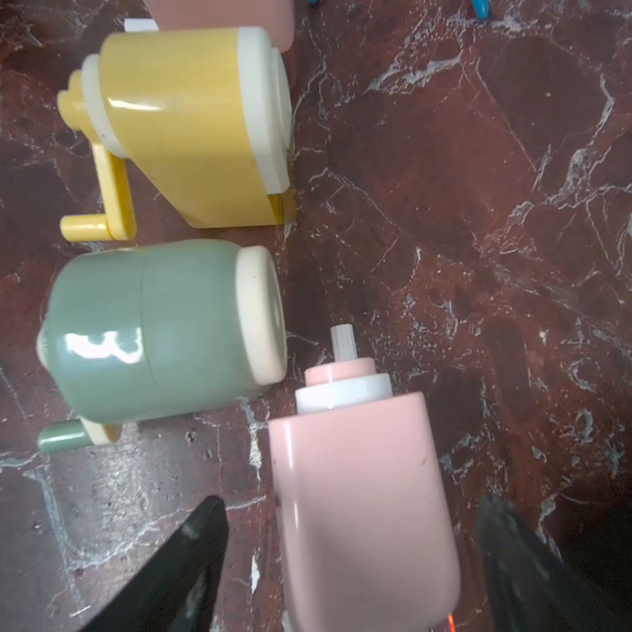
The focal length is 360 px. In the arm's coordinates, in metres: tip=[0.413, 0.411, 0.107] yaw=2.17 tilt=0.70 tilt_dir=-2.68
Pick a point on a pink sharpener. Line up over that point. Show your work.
Pink sharpener: pixel (362, 454)
Spot straight below the gripper: (348, 503)
Gap right in the picture ≈ 0.003 m
Gap up in the picture ≈ 0.012 m
Picture right, in the arm's axes = (cos(yaw), sin(yaw)) = (cos(2.17), sin(2.17)) = (-0.564, 0.826)
Picture up, in the arm's axes = (-sin(yaw), cos(yaw)) = (-0.826, -0.564)
Move = gap right × picture right + gap up × picture up = 0.003 × (-0.564, 0.826) + 0.012 × (-0.826, -0.564) = (-0.012, -0.004) m
Goal = tip + move = (0.413, 0.411) + (-0.012, -0.004) = (0.401, 0.407) m
Length of the move = √((-0.012)² + (-0.004)²) = 0.013 m
Already lined up (within 0.02 m)? 0.013 < 0.02, so yes
